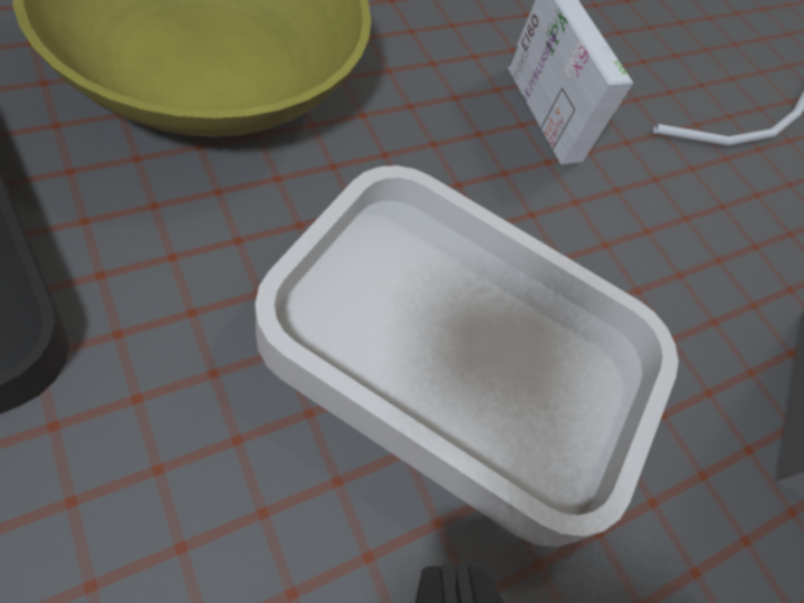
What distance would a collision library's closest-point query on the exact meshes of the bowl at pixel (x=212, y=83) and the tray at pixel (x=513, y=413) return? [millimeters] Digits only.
28
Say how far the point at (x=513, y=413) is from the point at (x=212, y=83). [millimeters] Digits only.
162
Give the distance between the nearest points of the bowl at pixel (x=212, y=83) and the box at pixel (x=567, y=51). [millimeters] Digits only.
69
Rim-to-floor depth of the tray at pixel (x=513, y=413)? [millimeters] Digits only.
12
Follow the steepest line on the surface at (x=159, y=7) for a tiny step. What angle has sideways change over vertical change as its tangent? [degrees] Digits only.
61
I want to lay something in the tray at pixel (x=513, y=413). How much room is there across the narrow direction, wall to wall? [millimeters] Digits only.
73
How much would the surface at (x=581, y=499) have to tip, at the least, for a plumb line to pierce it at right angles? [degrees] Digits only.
0
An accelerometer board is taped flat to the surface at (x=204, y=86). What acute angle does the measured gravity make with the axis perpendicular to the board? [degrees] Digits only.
0
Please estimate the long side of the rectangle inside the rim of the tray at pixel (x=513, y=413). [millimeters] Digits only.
109
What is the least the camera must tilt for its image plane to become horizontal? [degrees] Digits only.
32
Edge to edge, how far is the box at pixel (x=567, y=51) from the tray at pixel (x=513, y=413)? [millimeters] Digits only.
57
